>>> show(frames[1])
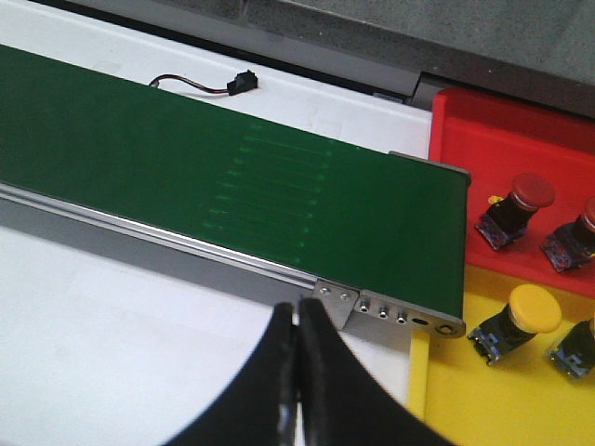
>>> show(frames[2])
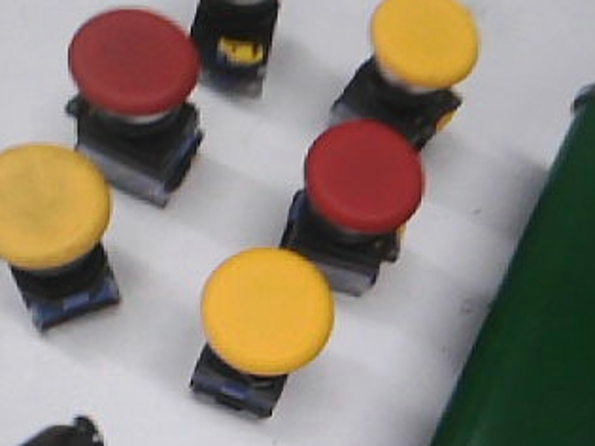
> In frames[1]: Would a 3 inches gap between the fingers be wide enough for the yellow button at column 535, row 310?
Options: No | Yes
Yes
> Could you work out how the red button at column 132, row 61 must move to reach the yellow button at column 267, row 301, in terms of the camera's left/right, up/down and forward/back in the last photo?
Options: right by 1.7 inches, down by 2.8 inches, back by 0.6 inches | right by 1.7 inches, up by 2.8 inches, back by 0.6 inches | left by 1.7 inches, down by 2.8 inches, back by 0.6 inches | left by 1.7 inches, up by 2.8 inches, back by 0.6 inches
right by 1.7 inches, down by 2.8 inches, back by 0.6 inches
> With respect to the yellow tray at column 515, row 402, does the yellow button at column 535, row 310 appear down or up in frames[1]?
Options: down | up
up
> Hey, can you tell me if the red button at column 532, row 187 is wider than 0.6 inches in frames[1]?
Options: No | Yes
Yes
